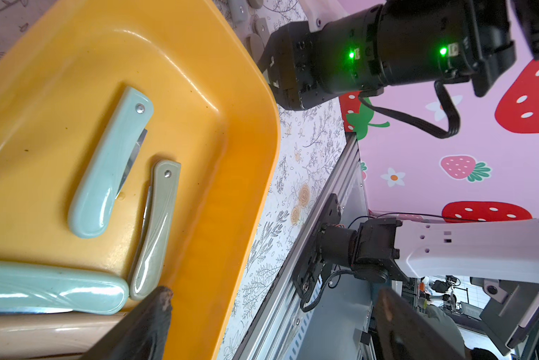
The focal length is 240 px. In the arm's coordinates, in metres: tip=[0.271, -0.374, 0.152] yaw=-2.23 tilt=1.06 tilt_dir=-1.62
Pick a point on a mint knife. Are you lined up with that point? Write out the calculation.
Mint knife: pixel (110, 161)
Going straight down, the gripper lands at: (123, 241)
Gap right in the image: about -0.014 m
Gap up in the image: about 0.055 m
Image right, in the arm's axes = (cos(yaw), sin(yaw)) = (cos(-2.23), sin(-2.23)) = (-0.612, -0.790)
Image up, in the arm's axes = (-sin(yaw), cos(yaw)) = (0.790, -0.612)
Move = gap right * image right + gap up * image up = -0.014 * (-0.612, -0.790) + 0.055 * (0.790, -0.612) = (0.052, -0.023) m
Target = tip + move = (0.271, -0.374) + (0.052, -0.023) = (0.323, -0.397) m
Distance to move = sqrt(0.052^2 + (-0.023)^2) = 0.057 m
Lined up (within 0.02 m)? 0.057 >= 0.02, so no
